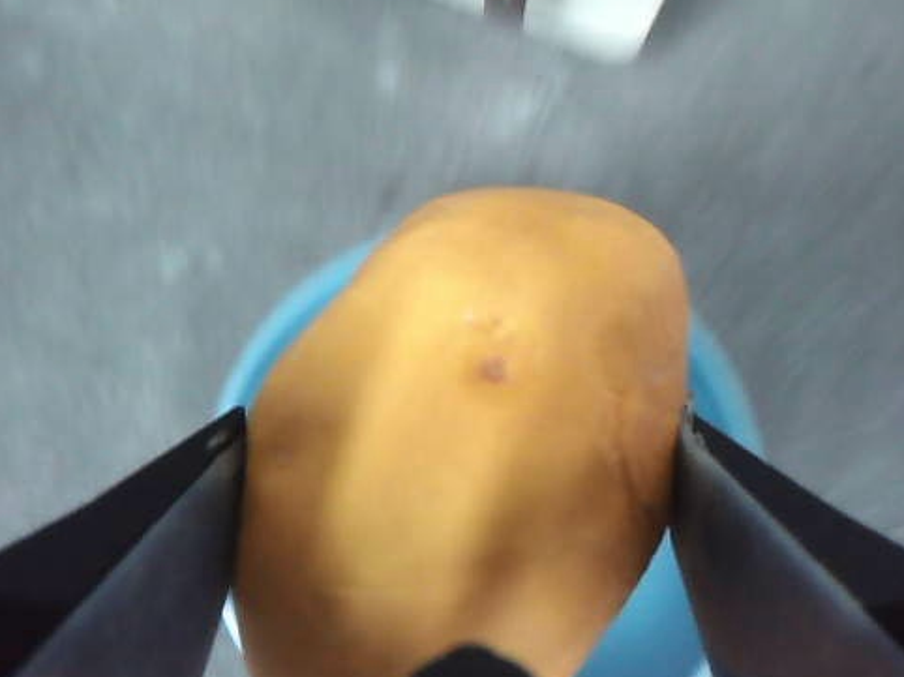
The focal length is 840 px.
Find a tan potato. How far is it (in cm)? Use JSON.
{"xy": [466, 430], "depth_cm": 9.7}
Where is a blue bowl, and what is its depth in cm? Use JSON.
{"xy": [644, 672], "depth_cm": 19.1}
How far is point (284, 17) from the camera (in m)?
0.27
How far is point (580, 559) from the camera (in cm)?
9.8
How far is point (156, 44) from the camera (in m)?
0.27
